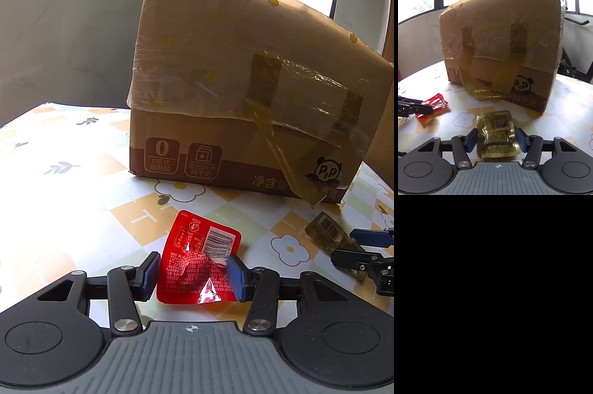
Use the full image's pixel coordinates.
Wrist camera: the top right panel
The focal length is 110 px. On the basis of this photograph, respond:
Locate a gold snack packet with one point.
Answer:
(497,134)

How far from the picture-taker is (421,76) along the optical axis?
410mm

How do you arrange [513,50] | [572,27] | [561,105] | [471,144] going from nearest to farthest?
[471,144] < [513,50] < [561,105] < [572,27]

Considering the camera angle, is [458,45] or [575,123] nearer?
[575,123]

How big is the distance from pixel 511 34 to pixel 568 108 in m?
0.190

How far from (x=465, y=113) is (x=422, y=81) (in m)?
0.291

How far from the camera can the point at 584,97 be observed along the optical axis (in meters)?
0.246

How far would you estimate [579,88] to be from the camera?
286 mm

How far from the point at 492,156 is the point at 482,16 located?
21.2cm

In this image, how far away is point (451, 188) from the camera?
0.036 m

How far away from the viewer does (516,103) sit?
0.224 meters

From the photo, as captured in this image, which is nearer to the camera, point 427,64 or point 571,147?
point 571,147

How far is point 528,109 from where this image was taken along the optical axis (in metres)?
0.213

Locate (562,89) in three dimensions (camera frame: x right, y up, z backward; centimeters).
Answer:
(18.8, 2.5, -27.7)

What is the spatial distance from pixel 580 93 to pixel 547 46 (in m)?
0.220

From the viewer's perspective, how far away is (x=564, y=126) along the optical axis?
0.556 feet

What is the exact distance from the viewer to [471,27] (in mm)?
183

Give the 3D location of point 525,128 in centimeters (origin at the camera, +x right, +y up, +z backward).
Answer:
(4.9, -5.1, -17.5)
